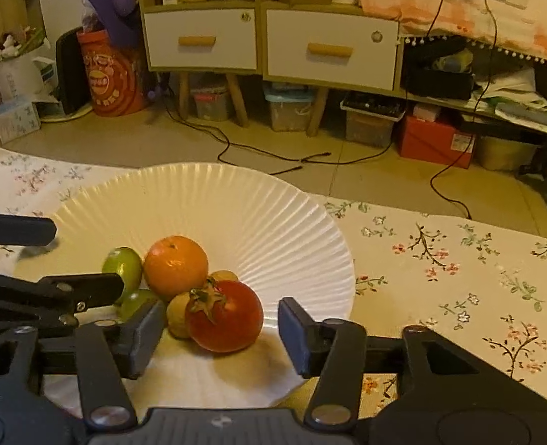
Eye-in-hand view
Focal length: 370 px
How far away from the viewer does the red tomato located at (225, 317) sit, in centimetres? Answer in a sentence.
The red tomato located at (225, 317) has a depth from the camera of 17.2 centimetres.
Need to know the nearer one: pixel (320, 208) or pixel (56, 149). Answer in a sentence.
Out of pixel (320, 208) and pixel (56, 149), closest to the camera is pixel (320, 208).
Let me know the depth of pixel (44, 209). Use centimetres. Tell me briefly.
Measured from the camera, pixel (44, 209) is 30.2 centimetres away.
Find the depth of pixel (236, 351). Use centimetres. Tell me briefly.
Pixel (236, 351) sits 19.0 centimetres from the camera.
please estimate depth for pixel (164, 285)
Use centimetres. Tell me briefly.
The distance between the lens and pixel (164, 285) is 21.0 centimetres.
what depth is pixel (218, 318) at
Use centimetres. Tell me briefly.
The range from the camera to pixel (218, 318) is 17.1 centimetres.
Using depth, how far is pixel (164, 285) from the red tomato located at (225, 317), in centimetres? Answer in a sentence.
The segment joining pixel (164, 285) and the red tomato located at (225, 317) has a length of 5.7 centimetres.
